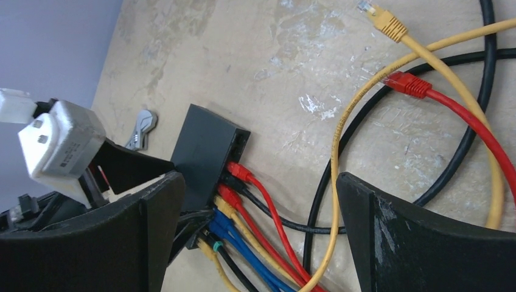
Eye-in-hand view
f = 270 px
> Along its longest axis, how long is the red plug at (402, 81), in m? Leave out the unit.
0.030
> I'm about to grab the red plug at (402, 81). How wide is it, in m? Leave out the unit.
0.015
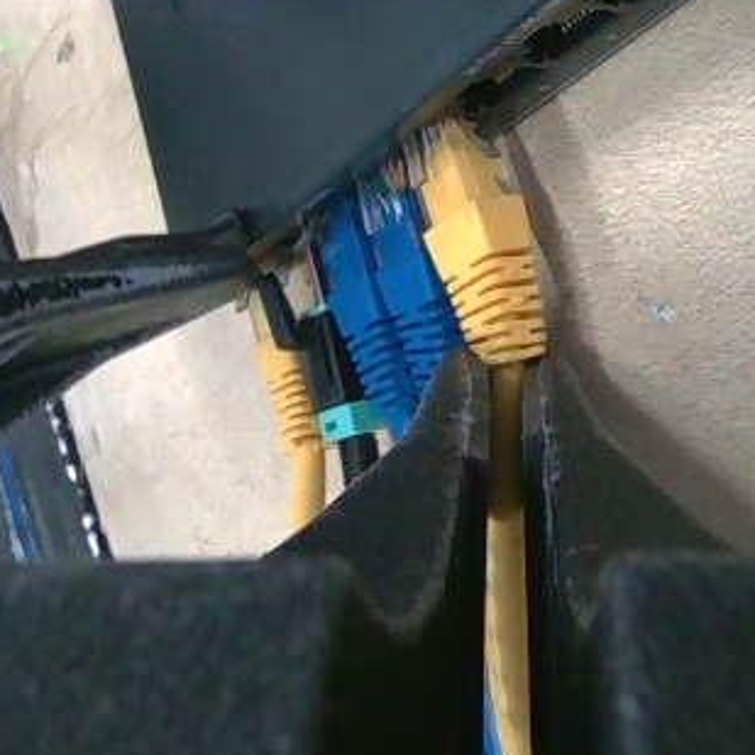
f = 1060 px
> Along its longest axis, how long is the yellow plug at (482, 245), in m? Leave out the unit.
0.033
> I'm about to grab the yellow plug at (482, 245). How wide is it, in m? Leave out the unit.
0.014
